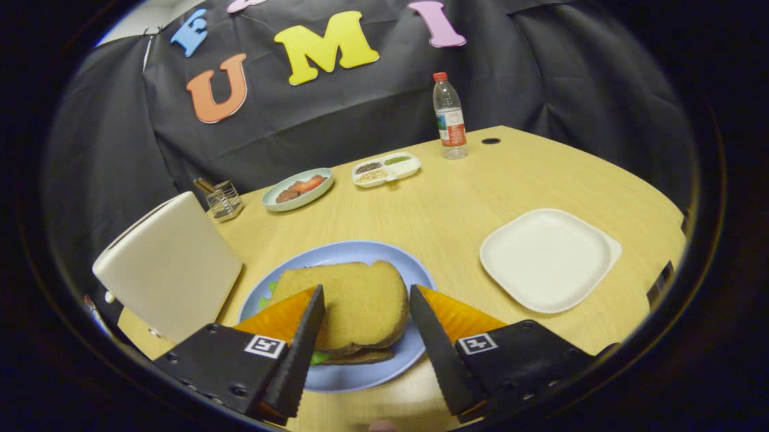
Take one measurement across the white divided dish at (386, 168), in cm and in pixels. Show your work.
Real span ≈ 17.0 cm
Edge pixels: (352, 179), (418, 160)
Span in the image = √((418 − 352)² + (179 − 160)²) = 69 px
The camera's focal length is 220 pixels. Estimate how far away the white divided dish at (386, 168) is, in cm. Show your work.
Depth = focal length × real span / span in the image = 220 × 17.0 / 69 = 54.2 cm
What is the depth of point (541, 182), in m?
0.290
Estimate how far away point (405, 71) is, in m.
0.716
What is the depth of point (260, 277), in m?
0.261
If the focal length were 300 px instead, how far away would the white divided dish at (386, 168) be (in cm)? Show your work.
Depth = focal length × real span / span in the image = 300 × 17.0 / 69 = 73.9 cm
